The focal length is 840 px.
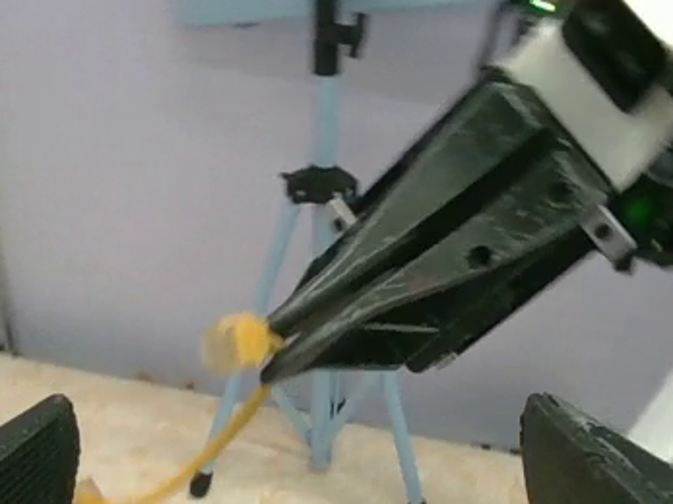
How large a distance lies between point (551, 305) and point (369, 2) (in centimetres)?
35.5

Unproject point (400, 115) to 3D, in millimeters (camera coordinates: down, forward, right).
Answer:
(-130, 821, 61)

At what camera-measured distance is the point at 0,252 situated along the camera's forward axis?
1057mm

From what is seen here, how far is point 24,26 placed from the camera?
0.91 meters

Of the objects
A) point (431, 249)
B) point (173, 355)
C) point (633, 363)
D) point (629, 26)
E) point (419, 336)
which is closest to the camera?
point (629, 26)

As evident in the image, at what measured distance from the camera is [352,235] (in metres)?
0.28

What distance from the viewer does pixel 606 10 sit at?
10.13 inches

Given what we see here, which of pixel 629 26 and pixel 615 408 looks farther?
pixel 615 408

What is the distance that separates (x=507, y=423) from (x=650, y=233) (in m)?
0.58

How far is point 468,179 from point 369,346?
0.07m

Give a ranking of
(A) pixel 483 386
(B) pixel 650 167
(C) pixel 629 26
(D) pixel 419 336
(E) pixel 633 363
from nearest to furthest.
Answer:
(C) pixel 629 26
(D) pixel 419 336
(B) pixel 650 167
(E) pixel 633 363
(A) pixel 483 386

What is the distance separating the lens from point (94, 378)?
98.9 centimetres

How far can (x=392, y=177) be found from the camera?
11.85 inches

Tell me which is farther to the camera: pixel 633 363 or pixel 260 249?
pixel 260 249

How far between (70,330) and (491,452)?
560mm

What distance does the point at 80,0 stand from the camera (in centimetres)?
87.9

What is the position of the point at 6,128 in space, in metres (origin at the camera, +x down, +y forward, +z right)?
(-0.143, 0.974, -0.386)

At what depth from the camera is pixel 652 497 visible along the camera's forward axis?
0.10 meters

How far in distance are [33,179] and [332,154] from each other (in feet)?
1.47

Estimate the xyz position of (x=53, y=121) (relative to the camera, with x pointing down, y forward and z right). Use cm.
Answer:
(-14.8, 95.2, -32.3)

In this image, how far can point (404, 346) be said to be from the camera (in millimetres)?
306

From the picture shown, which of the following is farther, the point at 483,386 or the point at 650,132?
the point at 483,386

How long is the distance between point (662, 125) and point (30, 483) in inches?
9.11
